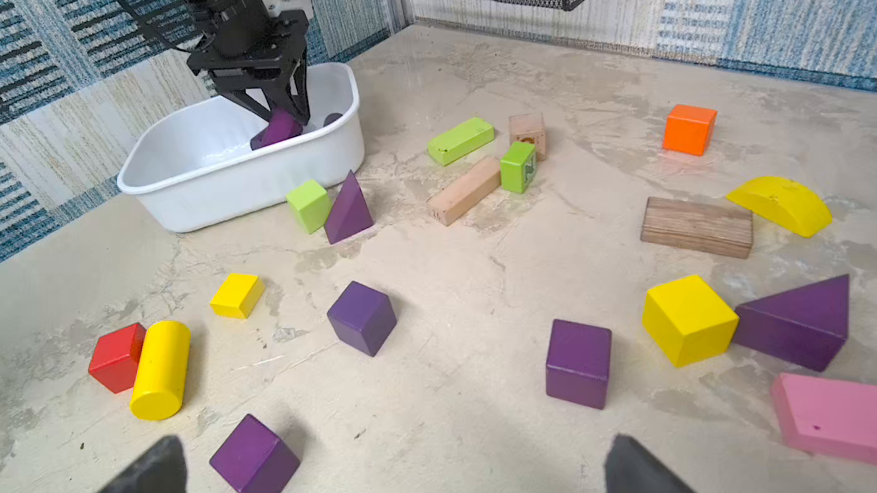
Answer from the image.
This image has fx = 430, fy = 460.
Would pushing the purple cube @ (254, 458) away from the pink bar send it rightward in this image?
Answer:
no
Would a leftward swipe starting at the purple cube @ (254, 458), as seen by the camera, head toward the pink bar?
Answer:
no
